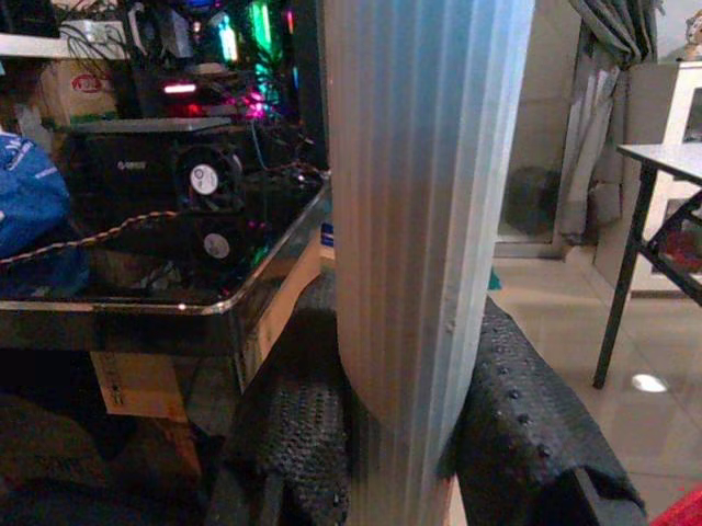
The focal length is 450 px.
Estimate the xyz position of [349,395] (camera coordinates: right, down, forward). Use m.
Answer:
(-0.001, 0.020, 0.066)

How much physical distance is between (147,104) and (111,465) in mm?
752

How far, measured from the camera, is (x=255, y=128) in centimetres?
96.0

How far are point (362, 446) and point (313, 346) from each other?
0.056 ft

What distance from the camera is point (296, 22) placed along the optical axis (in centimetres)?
88.4

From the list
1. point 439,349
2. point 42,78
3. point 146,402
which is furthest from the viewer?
point 42,78

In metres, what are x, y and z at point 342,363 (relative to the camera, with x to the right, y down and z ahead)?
(-0.002, 0.016, 0.068)

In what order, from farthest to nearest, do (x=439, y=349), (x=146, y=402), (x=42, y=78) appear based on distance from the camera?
1. (x=42, y=78)
2. (x=146, y=402)
3. (x=439, y=349)

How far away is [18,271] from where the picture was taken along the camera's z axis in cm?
59.5

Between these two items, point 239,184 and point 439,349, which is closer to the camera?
point 439,349

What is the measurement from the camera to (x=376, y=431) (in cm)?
6.6

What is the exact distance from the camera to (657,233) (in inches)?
40.32

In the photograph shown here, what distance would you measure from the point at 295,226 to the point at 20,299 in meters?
0.365

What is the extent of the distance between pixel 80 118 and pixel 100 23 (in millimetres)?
258

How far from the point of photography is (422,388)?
2.43 inches

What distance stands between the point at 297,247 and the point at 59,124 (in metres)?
0.675

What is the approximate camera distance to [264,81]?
1.062 m

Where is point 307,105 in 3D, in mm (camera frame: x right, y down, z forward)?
(-96, -321, 935)

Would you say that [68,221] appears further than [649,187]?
No

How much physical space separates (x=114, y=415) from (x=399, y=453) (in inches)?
32.58

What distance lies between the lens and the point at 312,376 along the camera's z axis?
0.064 meters

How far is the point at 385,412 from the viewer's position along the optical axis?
0.064 m

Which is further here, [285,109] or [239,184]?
[285,109]
